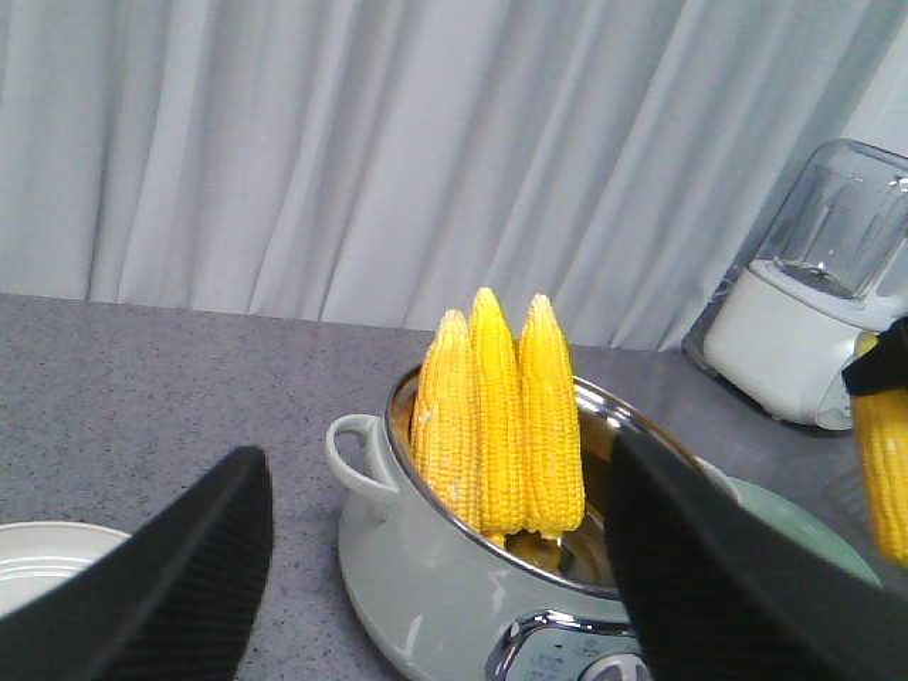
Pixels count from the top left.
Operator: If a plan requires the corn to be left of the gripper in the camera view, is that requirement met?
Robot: no
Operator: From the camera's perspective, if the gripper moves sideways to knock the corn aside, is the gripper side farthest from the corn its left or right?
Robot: left
